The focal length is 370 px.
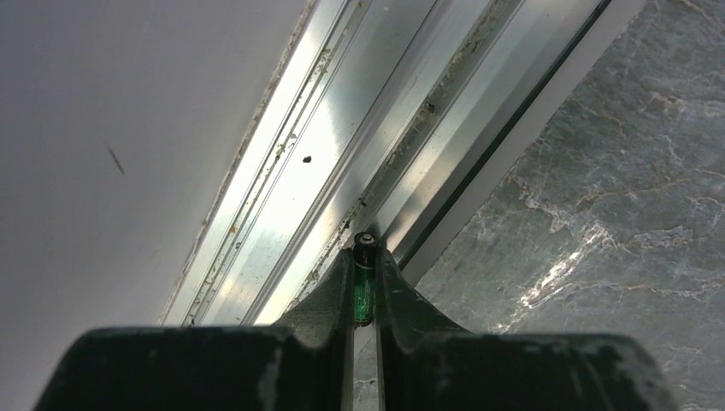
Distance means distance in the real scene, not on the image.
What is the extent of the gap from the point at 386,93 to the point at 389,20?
0.025 metres

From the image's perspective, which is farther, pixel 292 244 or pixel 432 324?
pixel 292 244

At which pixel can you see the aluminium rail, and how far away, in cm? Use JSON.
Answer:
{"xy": [325, 163], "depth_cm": 15.6}

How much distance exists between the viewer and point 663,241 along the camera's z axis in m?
0.130

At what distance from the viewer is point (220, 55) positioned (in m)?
0.140

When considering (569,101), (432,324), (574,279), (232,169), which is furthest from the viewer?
(232,169)

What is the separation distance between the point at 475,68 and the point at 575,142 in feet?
0.128

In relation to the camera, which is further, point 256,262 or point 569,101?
point 256,262

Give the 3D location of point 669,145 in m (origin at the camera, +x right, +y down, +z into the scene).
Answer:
(0.094, -0.019, 0.114)

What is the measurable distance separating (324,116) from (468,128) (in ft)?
0.189

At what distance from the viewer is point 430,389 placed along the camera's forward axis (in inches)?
1.24

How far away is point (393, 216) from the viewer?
0.460 ft

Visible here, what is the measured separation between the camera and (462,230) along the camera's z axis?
129 mm

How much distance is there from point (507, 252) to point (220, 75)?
0.420 feet

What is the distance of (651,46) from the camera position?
0.102 metres

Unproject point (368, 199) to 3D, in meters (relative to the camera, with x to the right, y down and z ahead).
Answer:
(0.000, -0.003, 0.144)

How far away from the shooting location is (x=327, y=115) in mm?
149

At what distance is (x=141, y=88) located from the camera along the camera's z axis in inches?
5.73

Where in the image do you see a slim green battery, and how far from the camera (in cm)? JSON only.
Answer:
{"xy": [362, 287], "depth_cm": 9.9}
